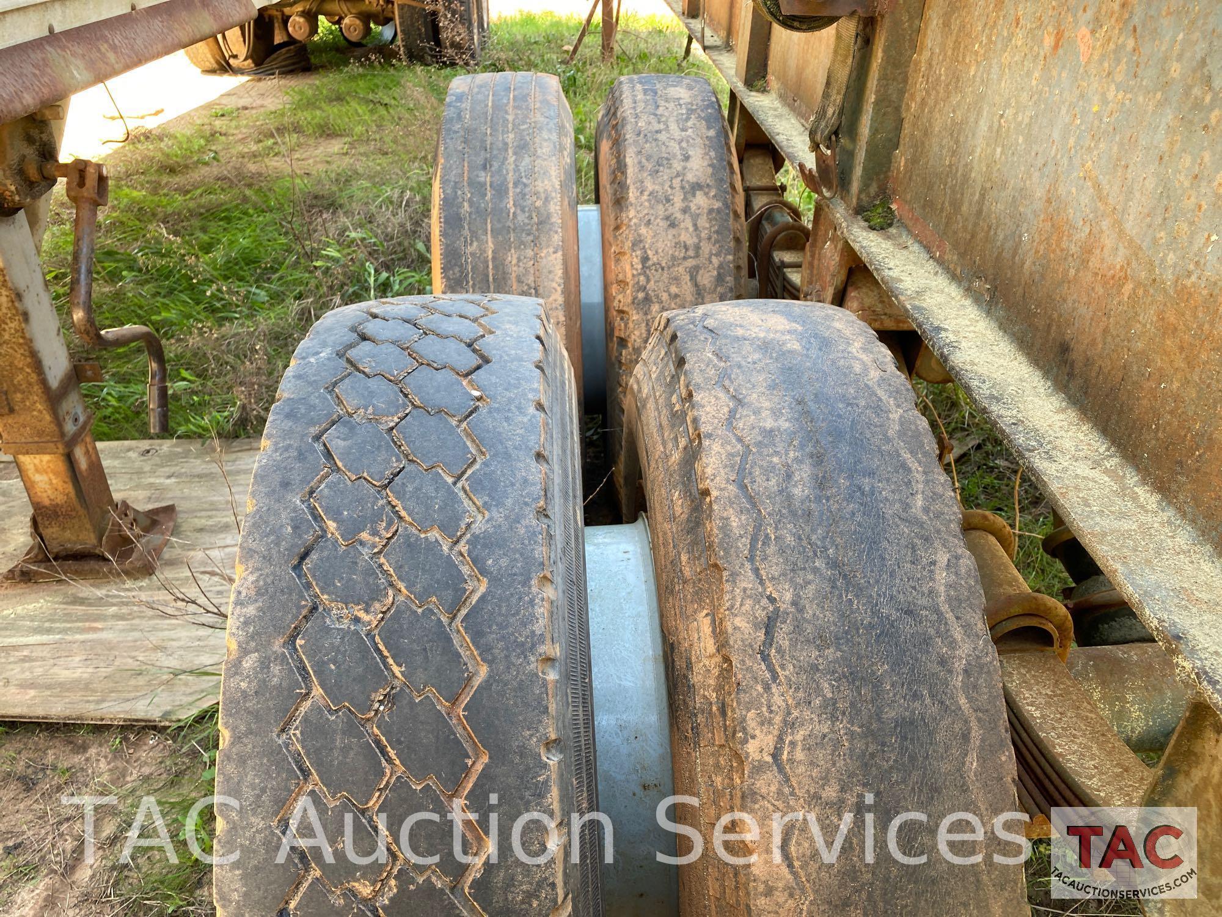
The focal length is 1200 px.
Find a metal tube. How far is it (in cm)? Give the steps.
Location: (80, 288)
Edges: (63, 164), (156, 433)
Span in pixels = √((156 − 63)² + (433 − 164)²) = 285 px
Real span ≈ 51.6 cm
Distance from the camera = focal length × real span ÷ span in pixels = 1200 × 51.6 ÷ 285 = 217.3 cm
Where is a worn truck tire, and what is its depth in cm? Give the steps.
Location: (665, 214)
Edges: (617, 452), (679, 78)
Span in pixels = √((679 − 617)² + (452 − 78)²) = 379 px
Real span ≈ 65.0 cm
Distance from the camera = focal length × real span ÷ span in pixels = 1200 × 65.0 ÷ 379 = 205.8 cm
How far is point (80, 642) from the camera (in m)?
2.21
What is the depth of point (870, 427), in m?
1.35
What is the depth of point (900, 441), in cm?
135.2
